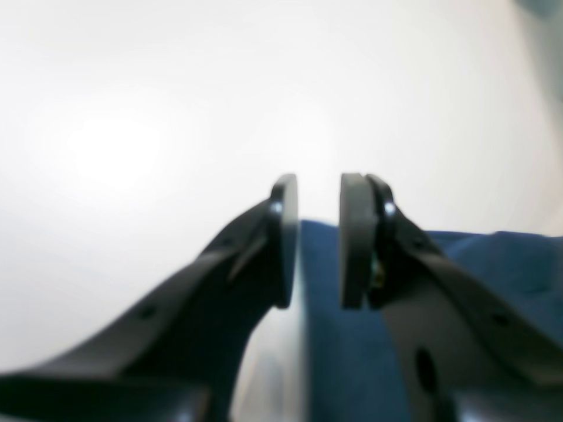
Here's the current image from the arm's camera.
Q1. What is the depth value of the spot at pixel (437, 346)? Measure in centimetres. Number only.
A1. 6

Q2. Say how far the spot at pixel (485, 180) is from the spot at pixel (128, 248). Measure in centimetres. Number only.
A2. 33

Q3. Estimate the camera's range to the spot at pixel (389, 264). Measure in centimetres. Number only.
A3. 9

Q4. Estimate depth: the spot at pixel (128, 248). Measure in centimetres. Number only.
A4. 17

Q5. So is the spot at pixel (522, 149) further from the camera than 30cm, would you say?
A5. yes

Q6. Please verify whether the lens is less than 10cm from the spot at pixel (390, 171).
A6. no

